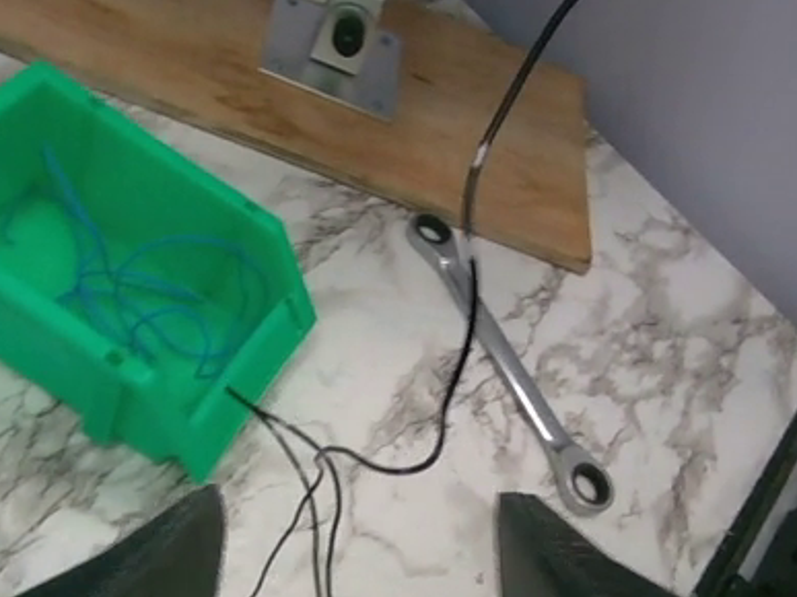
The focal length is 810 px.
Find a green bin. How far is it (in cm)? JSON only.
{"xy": [3, 301], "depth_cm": 34.1}
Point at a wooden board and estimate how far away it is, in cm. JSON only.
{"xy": [250, 54], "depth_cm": 55.0}
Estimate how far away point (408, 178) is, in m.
0.559
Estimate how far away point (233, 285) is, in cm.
43.4
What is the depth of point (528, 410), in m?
0.513
